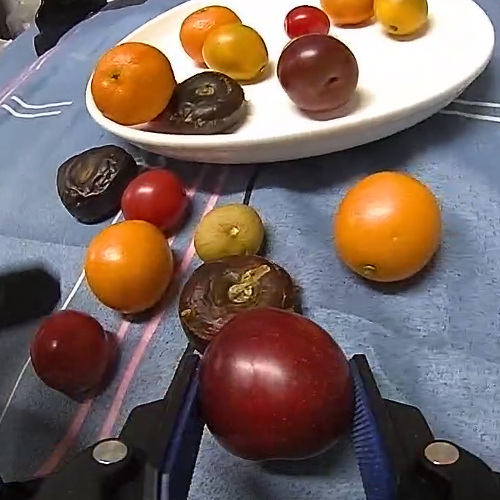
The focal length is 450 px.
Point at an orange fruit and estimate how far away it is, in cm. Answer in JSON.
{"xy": [387, 225], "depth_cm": 14.4}
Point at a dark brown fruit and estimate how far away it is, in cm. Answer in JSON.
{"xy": [223, 287], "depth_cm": 15.3}
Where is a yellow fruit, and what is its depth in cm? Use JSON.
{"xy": [399, 6], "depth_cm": 26.0}
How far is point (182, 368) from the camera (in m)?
0.108
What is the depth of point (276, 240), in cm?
18.3
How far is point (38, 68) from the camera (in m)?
0.420
